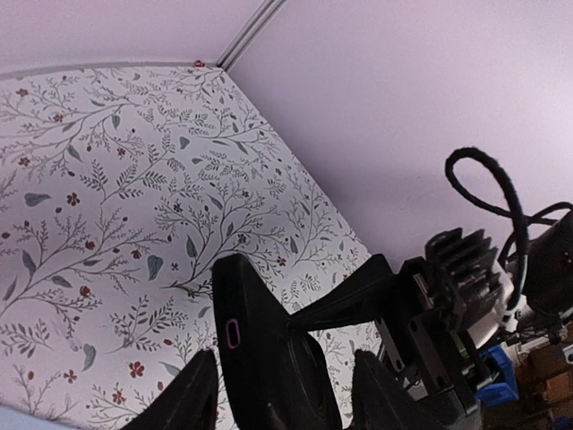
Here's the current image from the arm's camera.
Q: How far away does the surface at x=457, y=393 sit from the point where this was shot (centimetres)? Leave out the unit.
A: 12.5
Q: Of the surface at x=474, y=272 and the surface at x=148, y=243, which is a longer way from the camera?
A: surface at x=148, y=243
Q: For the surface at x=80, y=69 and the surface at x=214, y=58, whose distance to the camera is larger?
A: surface at x=214, y=58
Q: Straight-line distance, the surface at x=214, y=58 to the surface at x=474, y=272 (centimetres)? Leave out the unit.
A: 77.6
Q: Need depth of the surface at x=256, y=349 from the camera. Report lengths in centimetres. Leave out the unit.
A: 8.9
